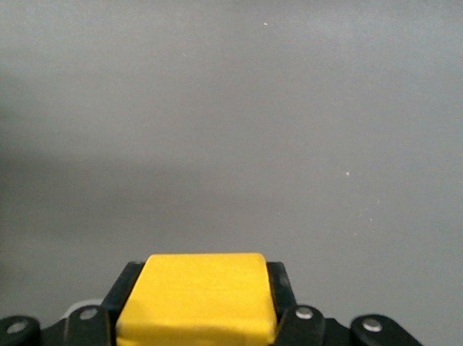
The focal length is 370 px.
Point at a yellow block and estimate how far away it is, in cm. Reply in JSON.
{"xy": [197, 321], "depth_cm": 10.6}
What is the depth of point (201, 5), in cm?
53.8
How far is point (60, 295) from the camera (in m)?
0.683
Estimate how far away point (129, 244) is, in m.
0.641
